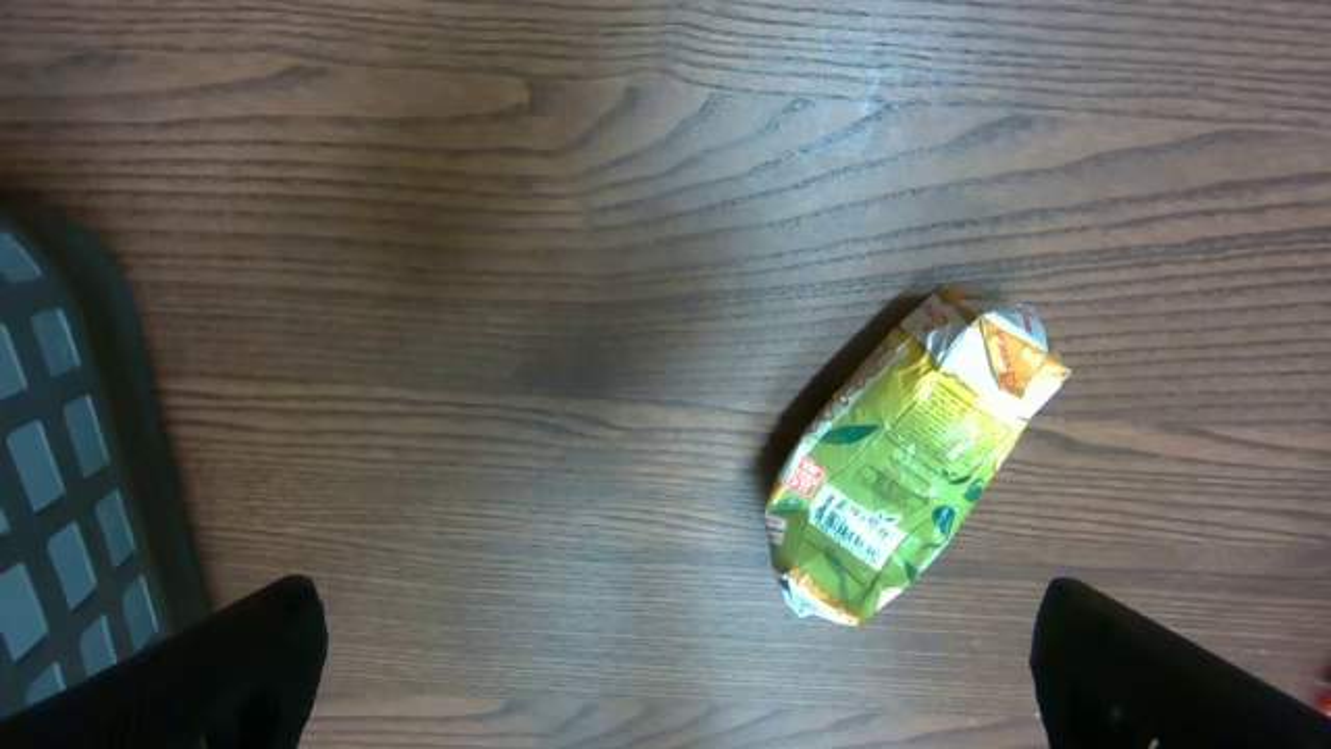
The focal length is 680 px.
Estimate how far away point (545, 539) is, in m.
0.309
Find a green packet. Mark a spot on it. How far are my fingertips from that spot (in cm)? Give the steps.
Where the fingertips would meet: at (662, 616), depth ≈ 9.5 cm
Green packet: at (903, 448), depth ≈ 24.5 cm
Ahead = object depth − fingertip depth = 24.5 − 9.5 = 15.0 cm
Right of the fingertips ≈ 8.6 cm
Down from the fingertips ≈ -0.8 cm
Distance = √(ahead² + right² + down²) = √(15.0² + 8.6² + (-0.8)²) = 17.3 cm
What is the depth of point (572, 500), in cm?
30.2
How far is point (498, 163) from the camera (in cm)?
25.5
